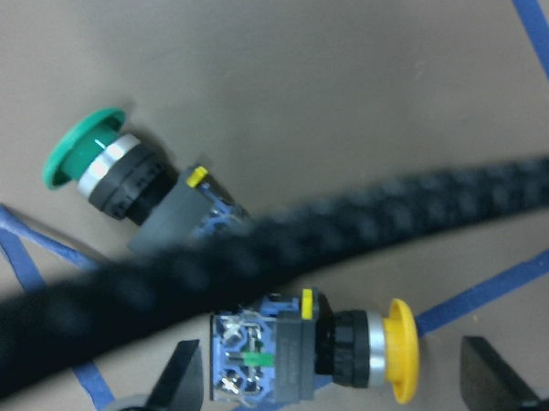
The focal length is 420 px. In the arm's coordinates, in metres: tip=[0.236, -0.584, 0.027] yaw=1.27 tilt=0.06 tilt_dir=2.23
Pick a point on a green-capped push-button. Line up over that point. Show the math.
Green-capped push-button: at (120, 181)
Where the gripper would land: (327, 348)
Offset right in the image ≈ -0.075 m
Offset up in the image ≈ 0.065 m
Image right, in the arm's axes = (cos(yaw), sin(yaw)) = (cos(1.27), sin(1.27)) = (0.296, 0.955)
Image up, in the arm's axes = (-sin(yaw), cos(yaw)) = (-0.955, 0.296)
Move = offset right * image right + offset up * image up = -0.075 * (0.296, 0.955) + 0.065 * (-0.955, 0.296) = (-0.084, -0.052) m
Goal = tip + move = (0.236, -0.584) + (-0.084, -0.052) = (0.152, -0.636) m
Length of the move = sqrt((-0.084)^2 + (-0.052)^2) = 0.099 m
Already lined up (within 0.02 m)? 0.099 >= 0.02, so no
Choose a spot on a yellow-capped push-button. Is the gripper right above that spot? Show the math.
Yellow-capped push-button: at (315, 350)
Where the gripper would land: (327, 348)
Offset right in the image ≈ -0.005 m
Offset up in the image ≈ 0.002 m
Image right, in the arm's axes = (cos(yaw), sin(yaw)) = (cos(1.27), sin(1.27)) = (0.296, 0.955)
Image up, in the arm's axes = (-sin(yaw), cos(yaw)) = (-0.955, 0.296)
Move = offset right * image right + offset up * image up = -0.005 * (0.296, 0.955) + 0.002 * (-0.955, 0.296) = (-0.003, -0.004) m
Goal = tip + move = (0.236, -0.584) + (-0.003, -0.004) = (0.233, -0.588) m
Length of the move = sqrt((-0.003)^2 + (-0.004)^2) = 0.005 m
Lined up (within 0.02 m)? 0.005 < 0.02, so yes
